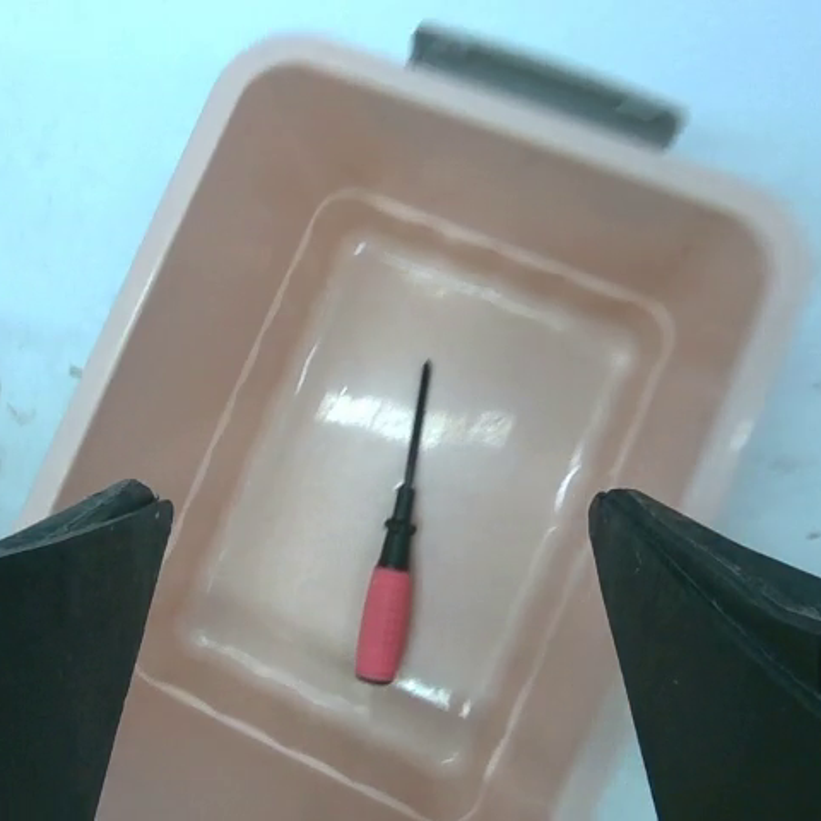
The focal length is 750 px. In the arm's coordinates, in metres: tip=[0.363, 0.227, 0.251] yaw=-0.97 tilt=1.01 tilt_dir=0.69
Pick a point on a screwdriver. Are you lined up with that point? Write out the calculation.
Screwdriver: at (387, 597)
Spot straight below the gripper: (445, 506)
Offset right in the image: about -0.027 m
Offset up in the image: about -0.045 m
Image right, in the arm's axes = (cos(yaw), sin(yaw)) = (cos(-0.97), sin(-0.97)) = (0.565, -0.825)
Image up, in the arm's axes = (-sin(yaw), cos(yaw)) = (0.825, 0.565)
Move = offset right * image right + offset up * image up = -0.027 * (0.565, -0.825) + (-0.045) * (0.825, 0.565) = (-0.052, -0.003) m
Goal = tip + move = (0.363, 0.227) + (-0.052, -0.003) = (0.311, 0.224) m
Length of the move = sqrt((-0.052)^2 + (-0.003)^2) = 0.052 m
Lined up (within 0.02 m)? 0.052 >= 0.02, so no
